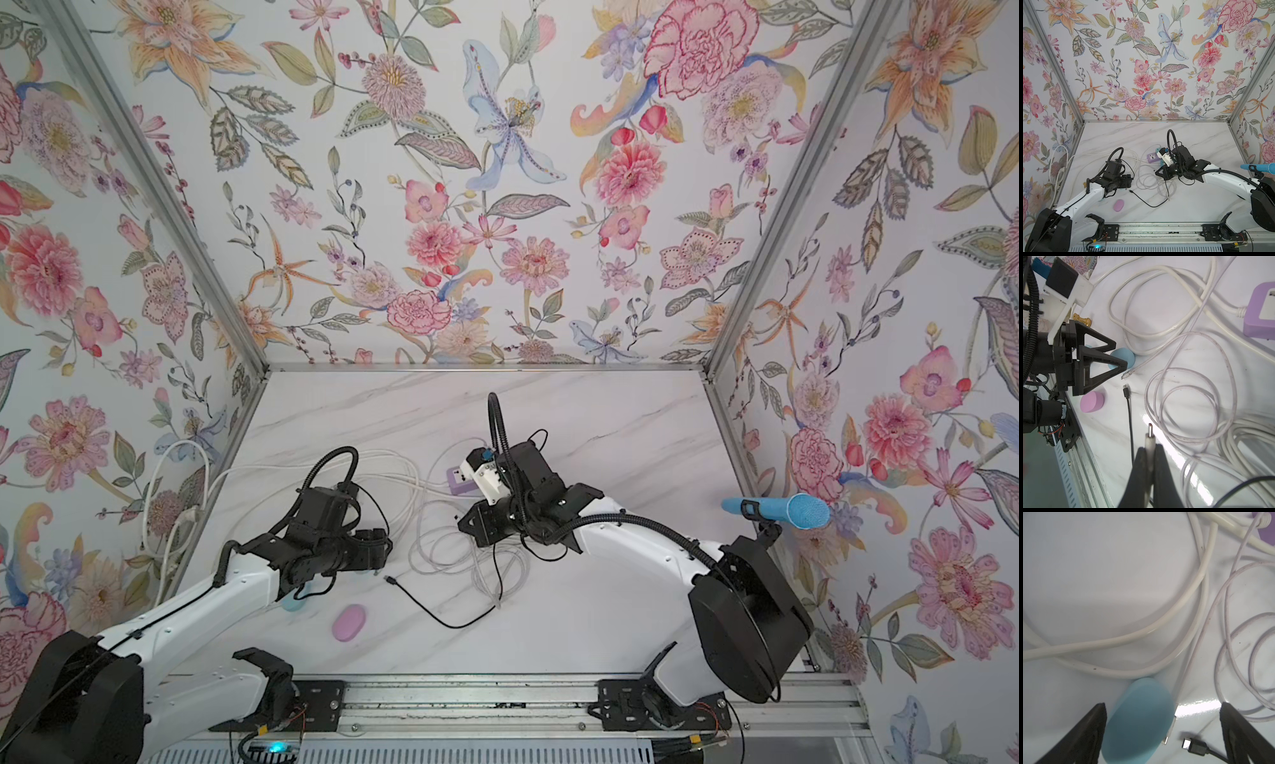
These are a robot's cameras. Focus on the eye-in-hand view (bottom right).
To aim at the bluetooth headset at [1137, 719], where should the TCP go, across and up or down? 1.7 cm left, 0.3 cm down.
